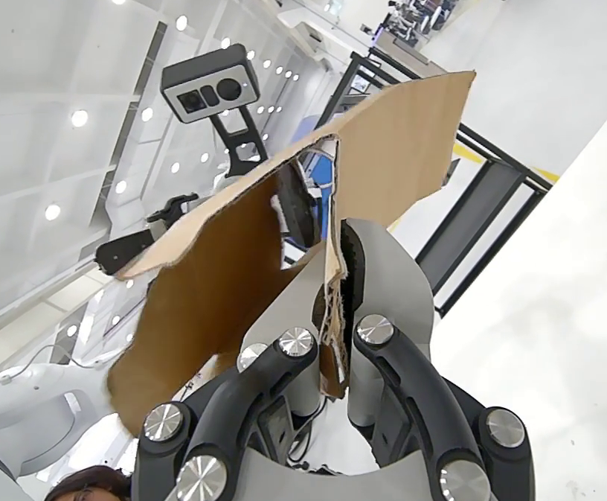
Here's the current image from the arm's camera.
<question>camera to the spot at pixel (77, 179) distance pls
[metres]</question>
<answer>4.717m.</answer>
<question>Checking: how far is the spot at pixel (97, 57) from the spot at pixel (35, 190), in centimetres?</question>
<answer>160.8cm.</answer>
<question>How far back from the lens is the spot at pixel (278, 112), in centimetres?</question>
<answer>617.9cm.</answer>
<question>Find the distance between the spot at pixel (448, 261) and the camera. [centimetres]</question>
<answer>117.6cm.</answer>
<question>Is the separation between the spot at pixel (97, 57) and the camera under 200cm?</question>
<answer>No.</answer>
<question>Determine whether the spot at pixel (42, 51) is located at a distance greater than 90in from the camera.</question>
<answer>Yes.</answer>
